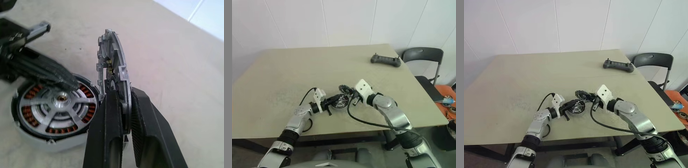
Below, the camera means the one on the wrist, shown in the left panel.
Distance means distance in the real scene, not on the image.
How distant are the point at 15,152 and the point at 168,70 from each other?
29.2cm

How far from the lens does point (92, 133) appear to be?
6.1 centimetres

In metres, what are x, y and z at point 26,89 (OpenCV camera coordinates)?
(-0.090, 0.006, 0.145)

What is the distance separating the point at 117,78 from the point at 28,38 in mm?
129

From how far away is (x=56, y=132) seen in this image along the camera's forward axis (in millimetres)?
132

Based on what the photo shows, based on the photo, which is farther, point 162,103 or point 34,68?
point 162,103

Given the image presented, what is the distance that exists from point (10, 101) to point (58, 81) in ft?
0.25

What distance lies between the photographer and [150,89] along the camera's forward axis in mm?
244

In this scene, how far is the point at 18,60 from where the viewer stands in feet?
0.46

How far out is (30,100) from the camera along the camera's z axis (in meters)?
0.14

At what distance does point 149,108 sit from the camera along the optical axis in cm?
6.8

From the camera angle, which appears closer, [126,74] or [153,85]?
[126,74]

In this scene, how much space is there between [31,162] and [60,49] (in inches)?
7.39

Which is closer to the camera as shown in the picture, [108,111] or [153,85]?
[108,111]

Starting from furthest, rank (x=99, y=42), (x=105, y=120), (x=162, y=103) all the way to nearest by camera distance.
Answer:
1. (x=162, y=103)
2. (x=99, y=42)
3. (x=105, y=120)

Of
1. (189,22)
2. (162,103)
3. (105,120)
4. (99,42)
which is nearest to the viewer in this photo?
(105,120)

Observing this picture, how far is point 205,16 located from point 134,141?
64.7 cm

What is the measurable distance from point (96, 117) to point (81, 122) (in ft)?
0.28

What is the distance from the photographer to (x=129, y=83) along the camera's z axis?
0.08 metres

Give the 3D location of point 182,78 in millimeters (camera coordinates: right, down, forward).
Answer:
(151, -11, 290)

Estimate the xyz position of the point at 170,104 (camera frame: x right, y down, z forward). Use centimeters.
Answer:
(10.0, 3.6, 23.2)

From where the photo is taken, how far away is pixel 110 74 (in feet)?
0.41

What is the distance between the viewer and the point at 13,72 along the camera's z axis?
0.15m
